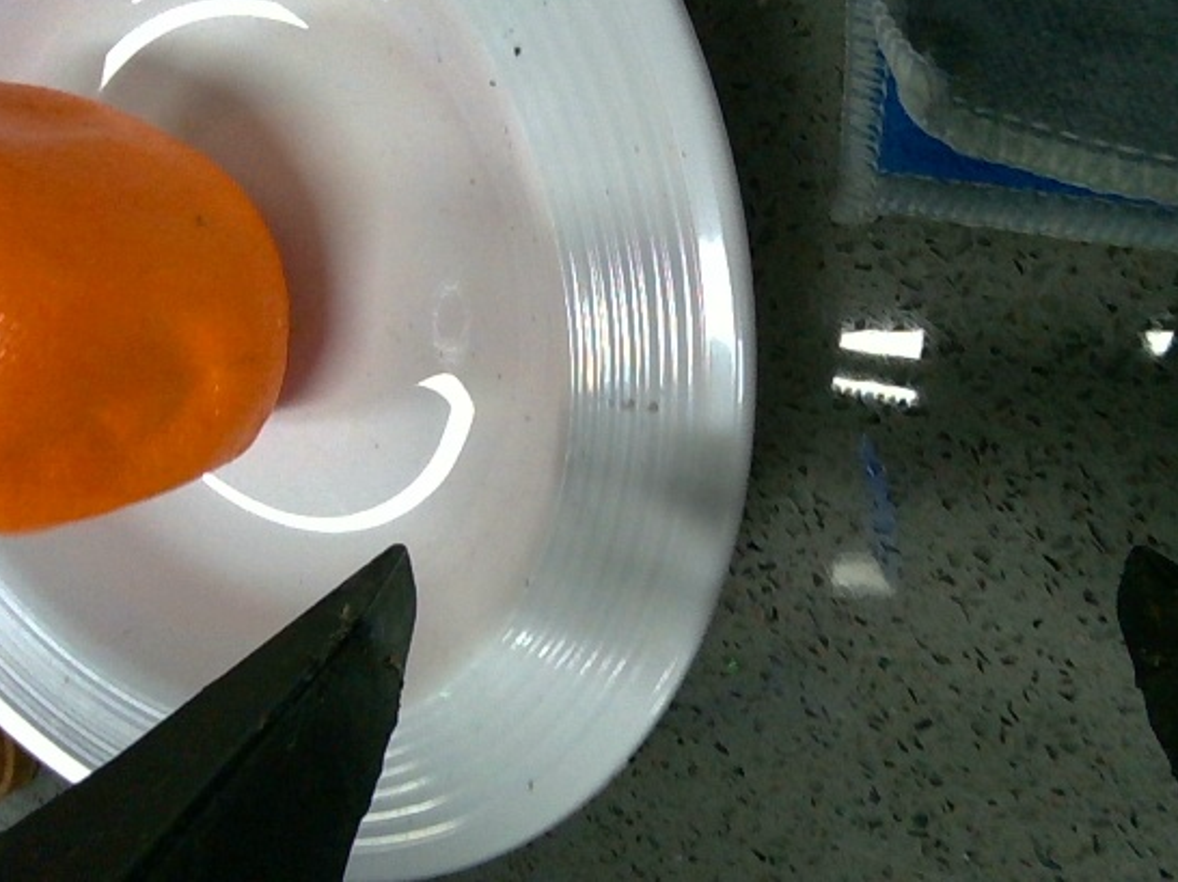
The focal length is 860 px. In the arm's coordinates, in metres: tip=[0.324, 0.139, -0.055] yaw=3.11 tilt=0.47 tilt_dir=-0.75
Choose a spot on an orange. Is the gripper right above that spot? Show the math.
Orange: at (139, 300)
Going straight down, the gripper lands at: (825, 456)
Offset right in the image ≈ -0.091 m
Offset up in the image ≈ 0.025 m
Image right, in the arm's axes = (cos(yaw), sin(yaw)) = (cos(3.11), sin(3.11)) = (-1.000, 0.032)
Image up, in the arm's axes = (-sin(yaw), cos(yaw)) = (-0.032, -1.000)
Move = offset right × image right + offset up × image up = -0.091 × (-1.000, 0.032) + 0.025 × (-0.032, -1.000) = (0.090, -0.028) m
New position = tip + move = (0.324, 0.139) + (0.090, -0.028) = (0.414, 0.111) m
Distance to move = √(0.090² + (-0.028)²) = 0.094 m
Lined up (within 0.02 m)? 0.094 ≥ 0.02, so no
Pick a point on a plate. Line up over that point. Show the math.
Plate: at (430, 50)
Going straight down, the gripper lands at: (825, 456)
Offset right in the image ≈ -0.062 m
Offset up in the image ≈ 0.063 m
Image right, in the arm's axes = (cos(yaw), sin(yaw)) = (cos(3.11), sin(3.11)) = (-1.000, 0.032)
Image up, in the arm's axes = (-sin(yaw), cos(yaw)) = (-0.032, -1.000)
Move = offset right × image right + offset up × image up = -0.062 × (-1.000, 0.032) + 0.063 × (-0.032, -1.000) = (0.060, -0.065) m
New position = tip + move = (0.324, 0.139) + (0.060, -0.065) = (0.384, 0.074) m
Distance to move = √(0.060² + (-0.065)²) = 0.088 m
Lined up before the move (within 0.02 m)? 0.088 ≥ 0.02, so no
